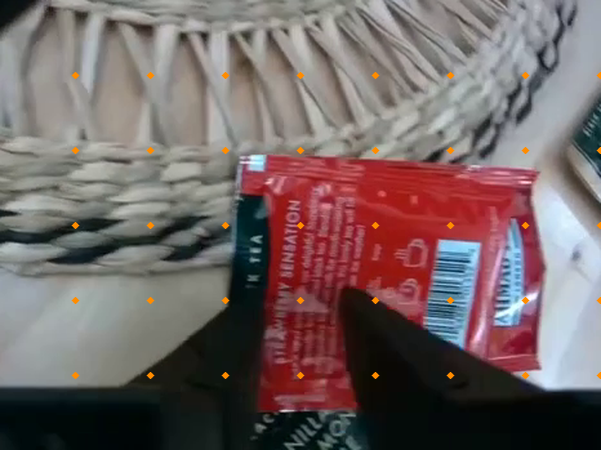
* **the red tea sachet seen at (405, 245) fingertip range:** 3.4 centimetres
